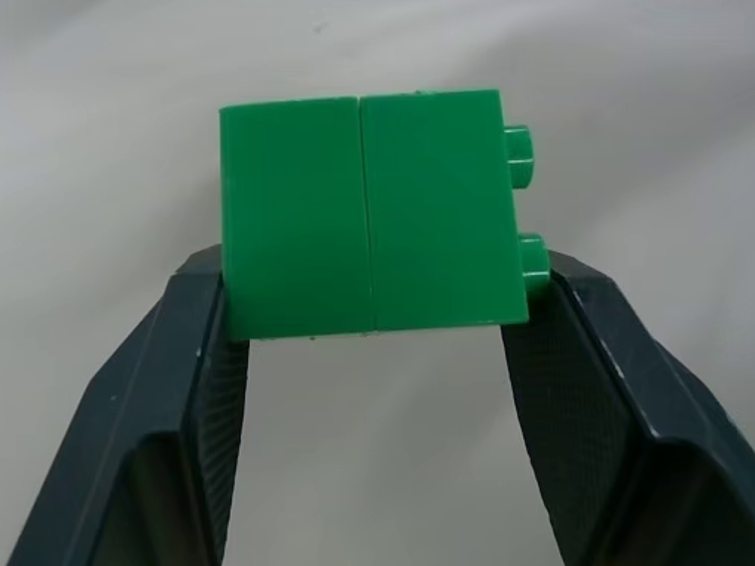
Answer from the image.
The true length of the green block seen at x=297, y=280, not its pixel size, is 3.2 cm.
In reality, the green block seen at x=297, y=280 is 1.9 cm wide.
The green block seen at x=297, y=280 sits 7.7 cm from the camera.
